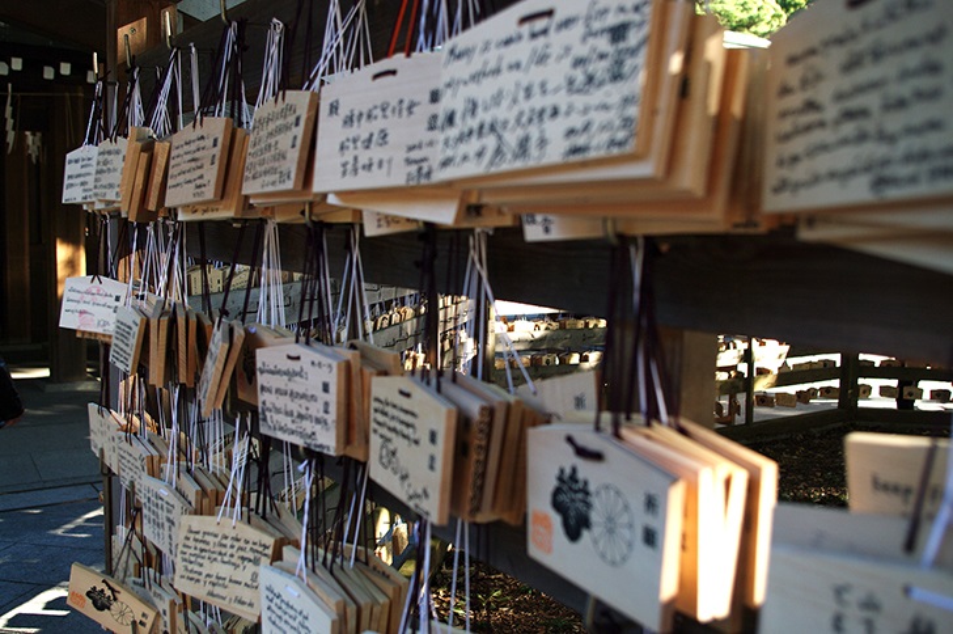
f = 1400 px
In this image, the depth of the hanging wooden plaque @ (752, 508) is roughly 89.0 cm.
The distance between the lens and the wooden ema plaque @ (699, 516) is 86.9 cm.
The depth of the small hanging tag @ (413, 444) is 107.0 cm.
